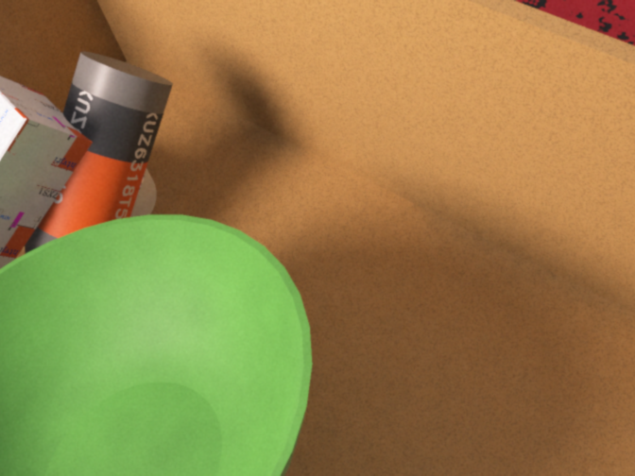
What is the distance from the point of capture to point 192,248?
0.34 metres

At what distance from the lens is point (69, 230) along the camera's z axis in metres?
0.39

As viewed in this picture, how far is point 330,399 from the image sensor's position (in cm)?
40.1

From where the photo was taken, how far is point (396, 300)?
16.64 inches

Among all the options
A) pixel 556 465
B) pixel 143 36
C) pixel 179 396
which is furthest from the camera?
pixel 143 36

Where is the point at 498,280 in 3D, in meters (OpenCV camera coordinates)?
(0.096, 0.022, 0.421)

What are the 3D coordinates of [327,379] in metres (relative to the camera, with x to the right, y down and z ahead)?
(0.005, 0.072, 0.406)

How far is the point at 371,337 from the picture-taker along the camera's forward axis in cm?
41.4

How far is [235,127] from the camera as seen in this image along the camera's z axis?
493mm

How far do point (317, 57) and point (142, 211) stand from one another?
5.61 inches

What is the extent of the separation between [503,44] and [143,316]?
19.4 cm

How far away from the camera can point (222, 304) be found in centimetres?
34.3

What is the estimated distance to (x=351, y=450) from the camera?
0.39m

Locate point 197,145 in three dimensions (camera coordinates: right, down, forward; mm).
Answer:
(-73, -56, 490)

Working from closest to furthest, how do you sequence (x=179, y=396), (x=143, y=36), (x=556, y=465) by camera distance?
(x=179, y=396) → (x=556, y=465) → (x=143, y=36)

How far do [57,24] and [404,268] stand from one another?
0.25 m

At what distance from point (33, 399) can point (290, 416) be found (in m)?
0.14

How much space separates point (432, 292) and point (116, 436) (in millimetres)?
176

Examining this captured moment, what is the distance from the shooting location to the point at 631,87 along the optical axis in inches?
11.07

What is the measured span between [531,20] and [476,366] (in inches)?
7.17

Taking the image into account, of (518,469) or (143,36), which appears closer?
(518,469)

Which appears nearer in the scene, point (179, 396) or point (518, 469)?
point (179, 396)
